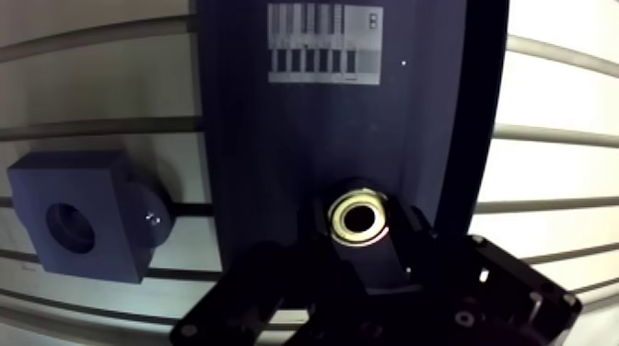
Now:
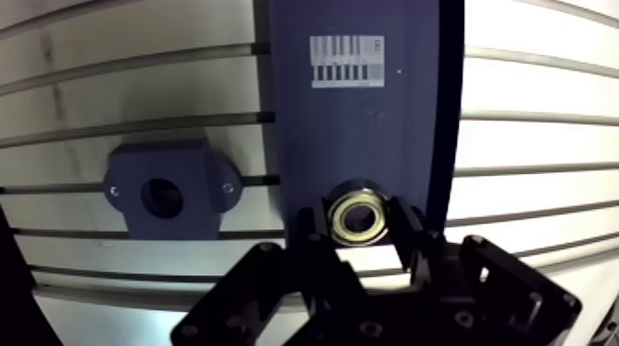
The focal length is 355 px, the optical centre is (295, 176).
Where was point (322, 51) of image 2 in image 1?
[286, 28]
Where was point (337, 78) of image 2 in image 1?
[308, 69]
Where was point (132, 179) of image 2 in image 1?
[35, 202]
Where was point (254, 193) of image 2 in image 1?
[191, 225]
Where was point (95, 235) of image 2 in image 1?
[19, 255]
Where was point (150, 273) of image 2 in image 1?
[81, 305]
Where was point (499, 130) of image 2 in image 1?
[533, 153]
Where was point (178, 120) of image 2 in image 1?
[92, 123]
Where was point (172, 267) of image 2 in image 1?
[103, 302]
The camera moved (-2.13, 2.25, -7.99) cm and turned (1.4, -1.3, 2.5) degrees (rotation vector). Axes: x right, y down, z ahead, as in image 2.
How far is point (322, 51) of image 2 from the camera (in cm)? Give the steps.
Same point in image 1: (286, 28)
Lens distortion: too large to triangulate
Estimated depth ≈ 22.5 cm
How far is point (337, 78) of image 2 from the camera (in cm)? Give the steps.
Same point in image 1: (308, 69)
Lens distortion: small
Corrected for the turn = (308, 69) rotated by (-1.4, 1.3, -2.5) degrees = (311, 78)
Disparity in x = 311 - 337 = -26 px
Pixels from centre = 311 - 295 = 16 px
Depth = (focal length × move right - pixels from centre × move ahead) / disparity = (355 × (-2.13) - 16 × (-7.99)) / (-26) = (-756.15 - (-127.84)) / (-26) = -628.31 / (-26) = 24.2 cm
